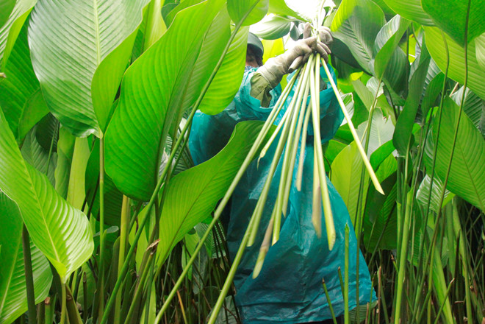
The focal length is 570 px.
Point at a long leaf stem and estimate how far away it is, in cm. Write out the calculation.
Position in the image: (101, 226)
Edge pixels: (101, 316), (102, 135)
Apparent size = √((102 − 101)² + (316 − 135)²) = 181 px
Real size ≈ 50.0 cm
Depth = focal length × real size ÷ apparent size = 570 × 50.0 ÷ 181 = 157.5 cm
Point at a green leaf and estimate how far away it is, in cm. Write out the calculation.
Position in the image: (203, 188)
Edge pixels: (157, 252), (256, 122)
Apparent size = √((256 − 157)² + (252 − 122)²) = 163 px
Real size ≈ 45.8 cm
Depth = focal length × real size ÷ apparent size = 570 × 45.8 ÷ 163 = 160.2 cm
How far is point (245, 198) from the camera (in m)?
2.354
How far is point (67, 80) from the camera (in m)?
1.509
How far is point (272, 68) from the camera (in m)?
2.364
